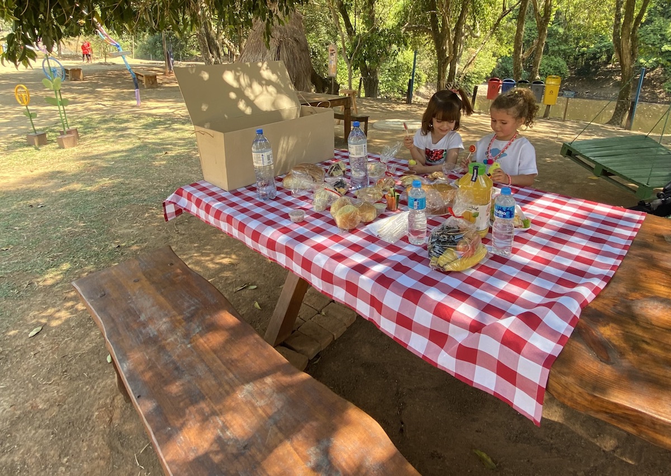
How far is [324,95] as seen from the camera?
697 centimetres

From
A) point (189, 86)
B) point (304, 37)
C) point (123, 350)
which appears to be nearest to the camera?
point (123, 350)

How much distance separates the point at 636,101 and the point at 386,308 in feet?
33.2

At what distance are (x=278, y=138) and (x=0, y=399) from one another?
213cm

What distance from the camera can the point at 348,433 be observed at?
1.23 metres

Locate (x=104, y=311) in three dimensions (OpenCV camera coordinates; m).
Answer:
(-1.07, 0.34, 1.84)

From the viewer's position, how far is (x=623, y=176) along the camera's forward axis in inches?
140

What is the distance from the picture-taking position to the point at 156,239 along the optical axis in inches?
153

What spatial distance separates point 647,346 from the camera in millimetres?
1079

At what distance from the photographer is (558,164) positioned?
5.90m

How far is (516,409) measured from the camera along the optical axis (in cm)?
109

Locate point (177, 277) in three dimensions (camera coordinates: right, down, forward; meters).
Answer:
(-0.82, 0.21, 2.08)

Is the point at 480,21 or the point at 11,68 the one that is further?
the point at 11,68

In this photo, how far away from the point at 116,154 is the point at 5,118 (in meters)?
5.11

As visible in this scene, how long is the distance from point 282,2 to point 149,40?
3382 cm

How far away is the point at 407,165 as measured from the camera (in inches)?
104

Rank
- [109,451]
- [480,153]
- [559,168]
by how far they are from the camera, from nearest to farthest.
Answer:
[109,451], [480,153], [559,168]

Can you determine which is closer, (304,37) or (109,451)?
(109,451)

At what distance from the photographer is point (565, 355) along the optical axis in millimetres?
1060

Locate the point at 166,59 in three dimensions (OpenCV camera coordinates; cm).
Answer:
(-790, -837, 1869)

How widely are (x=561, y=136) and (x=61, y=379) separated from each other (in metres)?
8.49

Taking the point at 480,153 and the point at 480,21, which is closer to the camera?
the point at 480,153

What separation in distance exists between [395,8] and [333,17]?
6.13 metres
